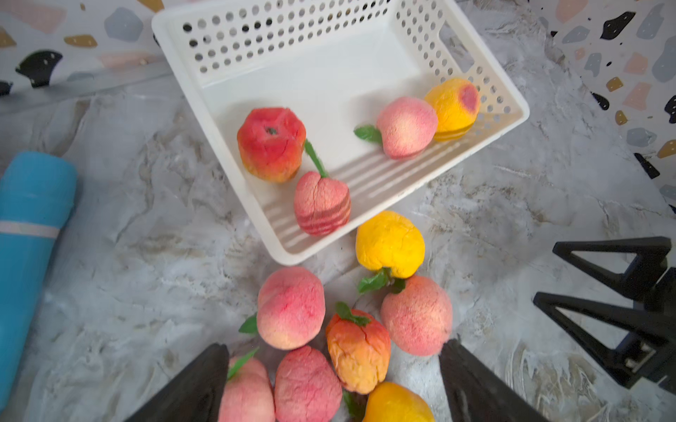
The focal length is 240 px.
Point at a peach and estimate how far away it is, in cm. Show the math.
Pixel: (292, 309)
Edges: (258, 308), (325, 308)
Apparent span = 325 - 258 = 67 px
Actual span ≈ 5.8 cm
Depth = focal length × actual span / apparent span = 240 × 5.8 / 67 = 20.8 cm
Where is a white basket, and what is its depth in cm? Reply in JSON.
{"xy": [320, 57], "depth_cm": 33.8}
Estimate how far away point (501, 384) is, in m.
0.070
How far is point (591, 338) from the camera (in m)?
0.208
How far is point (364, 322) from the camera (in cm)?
21.9
